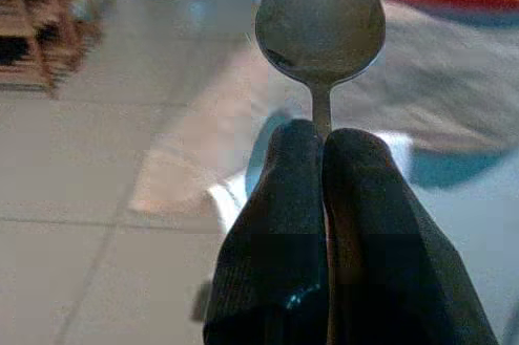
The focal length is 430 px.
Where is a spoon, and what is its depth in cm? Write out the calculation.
Position in the image: (320, 17)
Edge pixels: (280, 70), (379, 0)
Apparent size = sqrt((379 - 280)**2 + (70 - 0)**2) = 121 px
Real size ~ 3.9 cm
Depth = focal length * real size / apparent size = 430 * 3.9 / 121 = 13.9 cm
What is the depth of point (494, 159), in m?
0.33
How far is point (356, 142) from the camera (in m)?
0.09
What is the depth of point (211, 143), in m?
0.25
